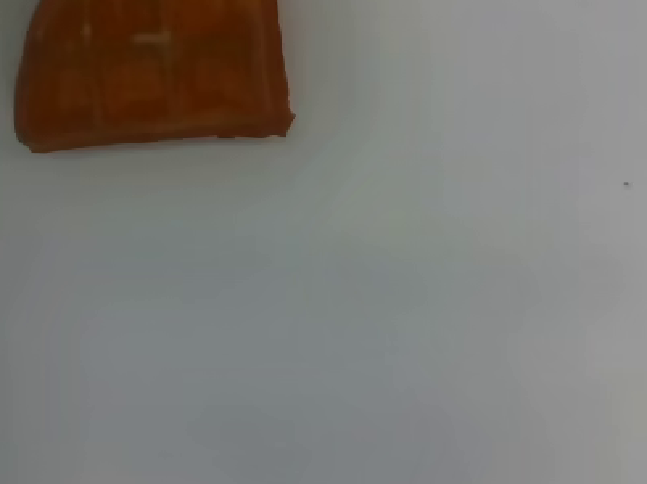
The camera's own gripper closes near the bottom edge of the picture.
Prompt: How far forward until the jaws are level with the bakery?
(1) 8cm
(2) 19cm
(3) 12cm
Response: 2

Prompt: Within 3cm, is the end effector aimed at the bakery?
(1) Yes
(2) No
Response: 2

